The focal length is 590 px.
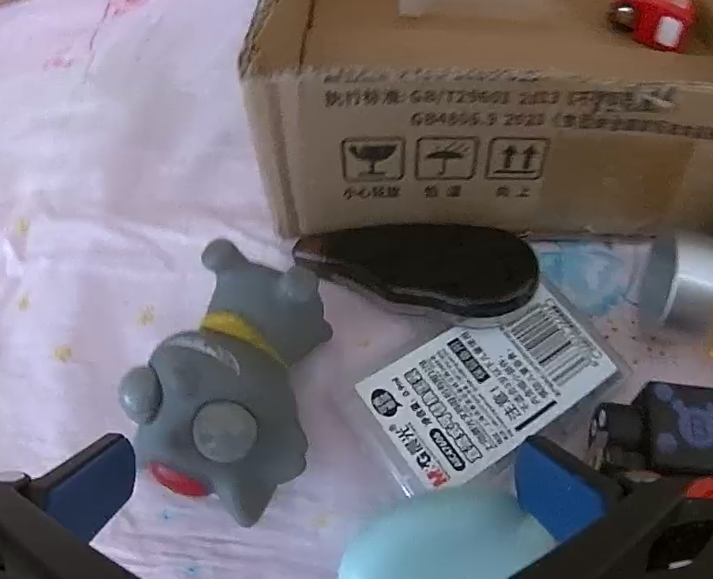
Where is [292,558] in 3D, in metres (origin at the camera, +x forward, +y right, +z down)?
(0.158, -0.018, 0.078)

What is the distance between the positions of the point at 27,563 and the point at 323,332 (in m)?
0.132

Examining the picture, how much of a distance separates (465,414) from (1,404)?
16.2 cm

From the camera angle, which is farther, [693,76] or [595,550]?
[693,76]

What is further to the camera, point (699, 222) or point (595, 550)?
point (699, 222)

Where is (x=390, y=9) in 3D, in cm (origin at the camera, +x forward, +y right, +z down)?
(30.9, 2.1, -15.9)

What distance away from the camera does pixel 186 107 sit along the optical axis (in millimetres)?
276

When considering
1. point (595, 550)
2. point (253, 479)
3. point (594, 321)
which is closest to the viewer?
point (595, 550)

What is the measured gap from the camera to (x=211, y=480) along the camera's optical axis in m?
0.151

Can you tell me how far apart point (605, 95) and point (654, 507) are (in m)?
0.130

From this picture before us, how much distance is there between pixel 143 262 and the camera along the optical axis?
0.219m

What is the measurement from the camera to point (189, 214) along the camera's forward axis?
23.4cm

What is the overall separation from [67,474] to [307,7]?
26.8 centimetres

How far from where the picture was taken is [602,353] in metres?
0.185

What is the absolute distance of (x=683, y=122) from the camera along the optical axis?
171 mm

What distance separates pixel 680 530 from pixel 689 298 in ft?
0.356

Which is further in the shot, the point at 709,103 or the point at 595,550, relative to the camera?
the point at 709,103

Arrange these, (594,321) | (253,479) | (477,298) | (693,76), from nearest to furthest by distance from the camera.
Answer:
1. (253,479)
2. (477,298)
3. (594,321)
4. (693,76)

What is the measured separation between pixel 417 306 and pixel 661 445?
89mm

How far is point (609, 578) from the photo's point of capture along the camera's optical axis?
0.226 ft

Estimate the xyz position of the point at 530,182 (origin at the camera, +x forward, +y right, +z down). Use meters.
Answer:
(0.197, 0.061, -0.037)

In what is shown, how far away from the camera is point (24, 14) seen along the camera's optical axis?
0.362 m

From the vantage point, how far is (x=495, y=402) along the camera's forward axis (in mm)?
176
